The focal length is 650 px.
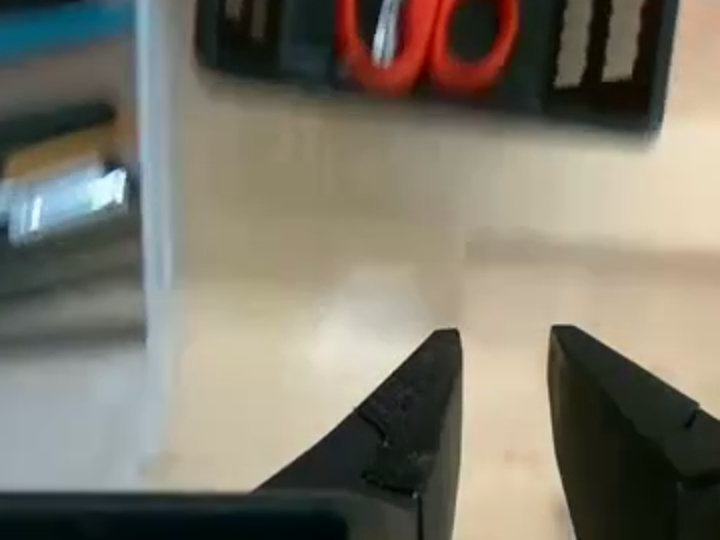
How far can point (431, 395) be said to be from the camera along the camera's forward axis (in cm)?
7.9

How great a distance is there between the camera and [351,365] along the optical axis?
0.210 m

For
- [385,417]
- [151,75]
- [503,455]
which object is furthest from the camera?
[503,455]

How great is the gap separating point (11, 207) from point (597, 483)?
173 mm

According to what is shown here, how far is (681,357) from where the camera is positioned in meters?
0.223

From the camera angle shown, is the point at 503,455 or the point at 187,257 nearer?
the point at 187,257

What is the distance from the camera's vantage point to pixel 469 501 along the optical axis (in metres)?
0.222

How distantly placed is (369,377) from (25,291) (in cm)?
10.2

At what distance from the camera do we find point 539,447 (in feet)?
0.728

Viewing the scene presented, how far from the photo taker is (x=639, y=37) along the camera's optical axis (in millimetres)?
153

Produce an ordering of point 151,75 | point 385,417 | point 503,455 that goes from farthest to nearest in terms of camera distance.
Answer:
point 503,455 → point 151,75 → point 385,417

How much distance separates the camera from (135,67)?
18.7 centimetres

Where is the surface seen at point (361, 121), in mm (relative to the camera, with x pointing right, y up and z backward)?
(1, 45, -197)

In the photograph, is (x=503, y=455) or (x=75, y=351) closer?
(x=75, y=351)

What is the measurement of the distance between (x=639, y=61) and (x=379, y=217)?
88mm

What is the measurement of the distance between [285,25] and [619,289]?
138mm

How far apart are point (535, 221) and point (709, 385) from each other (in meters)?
0.094

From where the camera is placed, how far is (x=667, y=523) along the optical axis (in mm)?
60

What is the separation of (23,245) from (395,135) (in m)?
0.110

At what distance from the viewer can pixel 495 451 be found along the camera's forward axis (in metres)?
0.220

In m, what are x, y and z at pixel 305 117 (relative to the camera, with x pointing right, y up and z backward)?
(-0.016, 0.046, -0.195)

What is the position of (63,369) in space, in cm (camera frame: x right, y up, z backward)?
(-8.5, -2.8, -20.1)
